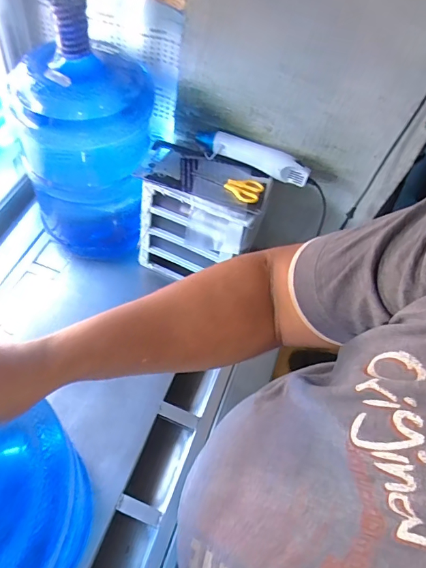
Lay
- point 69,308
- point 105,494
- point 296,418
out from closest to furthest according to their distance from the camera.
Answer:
point 296,418 → point 105,494 → point 69,308

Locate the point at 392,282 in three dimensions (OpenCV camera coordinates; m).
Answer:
(0.114, -0.001, 0.275)

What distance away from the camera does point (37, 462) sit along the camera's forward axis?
0.587 m

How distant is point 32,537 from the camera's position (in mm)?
538

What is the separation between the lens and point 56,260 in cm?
88.7

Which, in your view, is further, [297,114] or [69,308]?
[69,308]

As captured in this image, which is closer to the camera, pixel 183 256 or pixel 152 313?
pixel 152 313

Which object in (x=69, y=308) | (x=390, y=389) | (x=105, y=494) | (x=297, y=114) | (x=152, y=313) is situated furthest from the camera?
(x=69, y=308)

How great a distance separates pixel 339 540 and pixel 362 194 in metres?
0.684

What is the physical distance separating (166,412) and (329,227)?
517 millimetres

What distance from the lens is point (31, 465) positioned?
0.580 meters

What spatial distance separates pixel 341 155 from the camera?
781 mm

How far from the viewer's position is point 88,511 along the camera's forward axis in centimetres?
60.5

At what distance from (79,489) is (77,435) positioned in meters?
0.109

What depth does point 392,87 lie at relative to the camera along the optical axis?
681mm

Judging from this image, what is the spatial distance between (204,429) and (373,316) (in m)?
0.528

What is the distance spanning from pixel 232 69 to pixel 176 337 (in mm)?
539

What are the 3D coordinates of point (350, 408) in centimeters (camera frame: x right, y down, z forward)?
(8.6, 8.0, 26.7)

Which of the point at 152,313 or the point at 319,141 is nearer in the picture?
the point at 152,313

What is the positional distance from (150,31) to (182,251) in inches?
15.76

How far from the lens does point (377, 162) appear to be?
2.571 ft

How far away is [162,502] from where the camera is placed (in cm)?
69.2

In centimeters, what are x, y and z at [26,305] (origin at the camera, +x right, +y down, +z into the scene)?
(-39.1, 4.6, 80.6)
